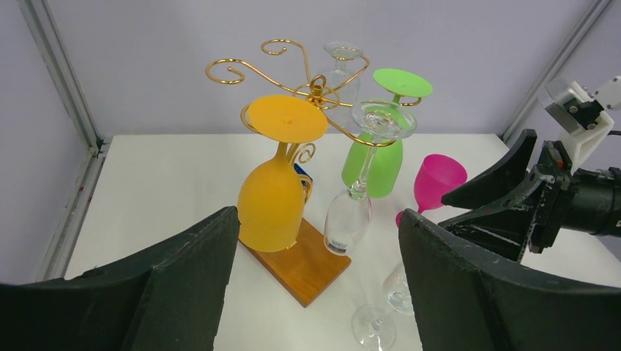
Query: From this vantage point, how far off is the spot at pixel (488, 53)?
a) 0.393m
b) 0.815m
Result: b
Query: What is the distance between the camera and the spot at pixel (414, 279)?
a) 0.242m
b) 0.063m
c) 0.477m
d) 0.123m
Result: d
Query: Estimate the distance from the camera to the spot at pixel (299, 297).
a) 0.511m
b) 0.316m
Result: a
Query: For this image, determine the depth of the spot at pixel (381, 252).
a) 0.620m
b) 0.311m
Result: a
